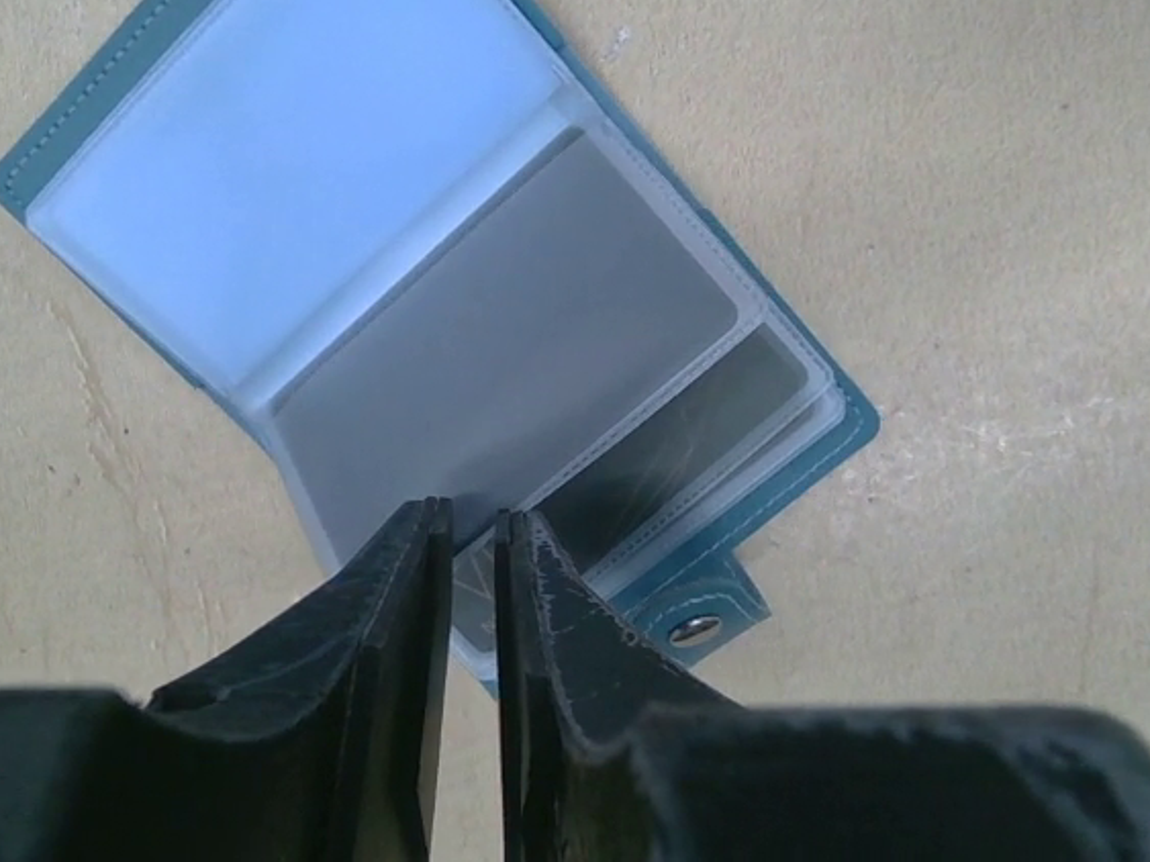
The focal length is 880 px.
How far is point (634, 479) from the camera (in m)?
0.165
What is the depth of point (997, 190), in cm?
17.2
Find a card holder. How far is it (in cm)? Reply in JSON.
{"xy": [336, 172], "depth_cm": 17.5}
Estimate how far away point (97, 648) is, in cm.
21.1
